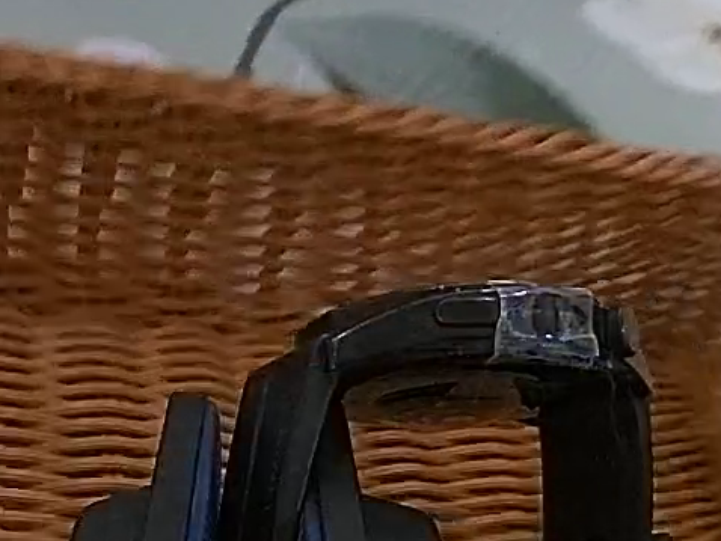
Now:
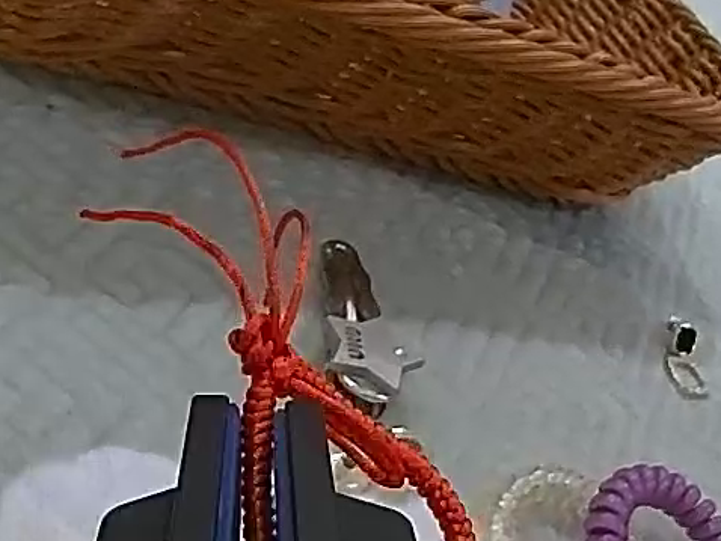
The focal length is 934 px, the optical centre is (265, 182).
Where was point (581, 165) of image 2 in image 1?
out of view
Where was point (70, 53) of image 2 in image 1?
out of view
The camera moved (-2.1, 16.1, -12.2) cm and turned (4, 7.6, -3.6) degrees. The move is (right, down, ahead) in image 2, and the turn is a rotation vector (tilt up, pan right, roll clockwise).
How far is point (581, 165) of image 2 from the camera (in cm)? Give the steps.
In image 1: out of view, so can't triangulate
Depth: about 28.5 cm
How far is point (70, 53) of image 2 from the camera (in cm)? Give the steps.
In image 1: out of view, so can't triangulate
Depth: about 23.8 cm
